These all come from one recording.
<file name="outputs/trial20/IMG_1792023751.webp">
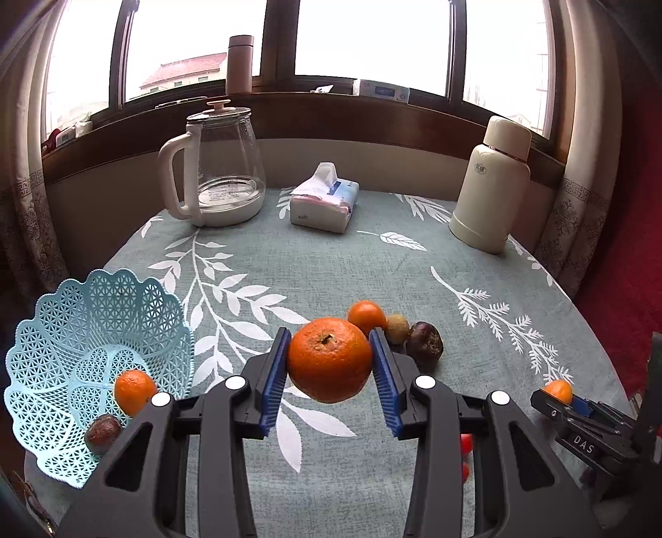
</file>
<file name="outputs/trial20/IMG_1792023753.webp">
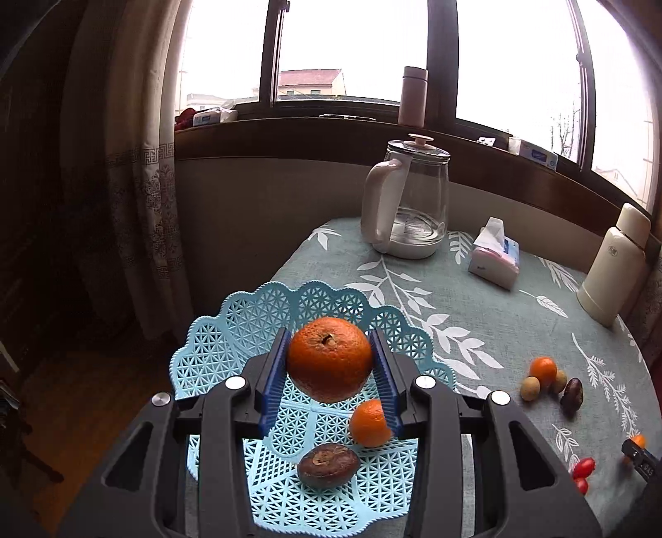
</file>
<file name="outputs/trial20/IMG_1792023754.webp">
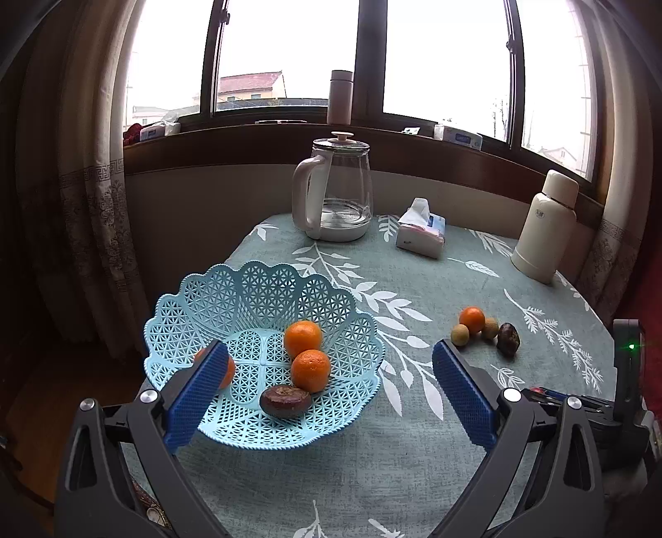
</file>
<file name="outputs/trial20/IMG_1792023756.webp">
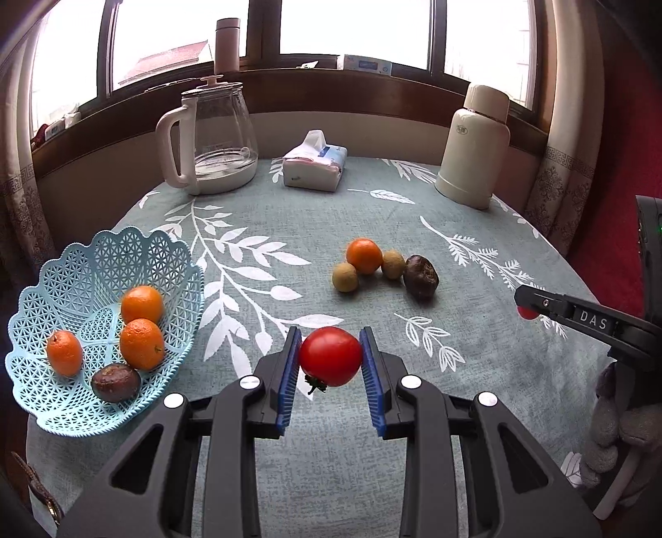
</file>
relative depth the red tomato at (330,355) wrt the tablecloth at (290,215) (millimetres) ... -229
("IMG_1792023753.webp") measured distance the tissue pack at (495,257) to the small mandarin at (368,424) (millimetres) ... 353
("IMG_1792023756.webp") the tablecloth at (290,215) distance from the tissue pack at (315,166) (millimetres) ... 115
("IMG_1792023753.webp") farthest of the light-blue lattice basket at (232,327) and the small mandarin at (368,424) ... light-blue lattice basket
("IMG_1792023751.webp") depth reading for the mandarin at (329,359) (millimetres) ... 97
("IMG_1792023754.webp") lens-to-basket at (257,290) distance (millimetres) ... 298
